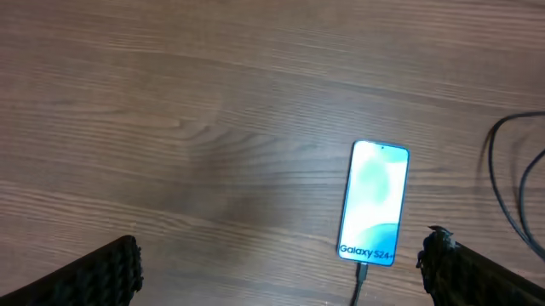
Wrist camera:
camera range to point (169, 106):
37.2 centimeters
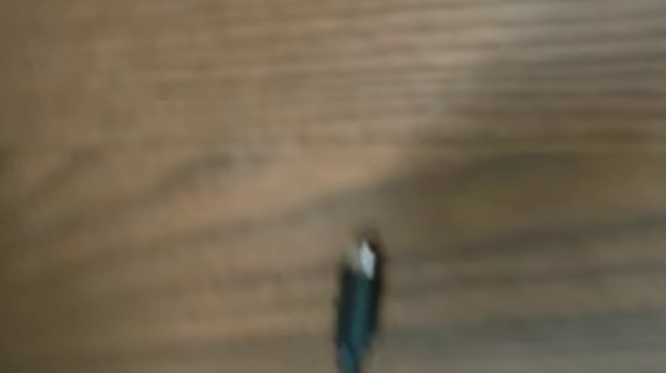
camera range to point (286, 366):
23.0 centimeters
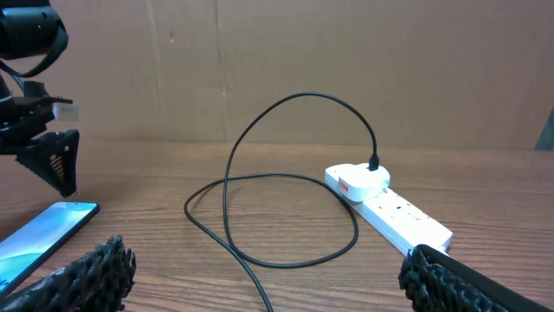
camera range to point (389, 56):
53.7 centimeters
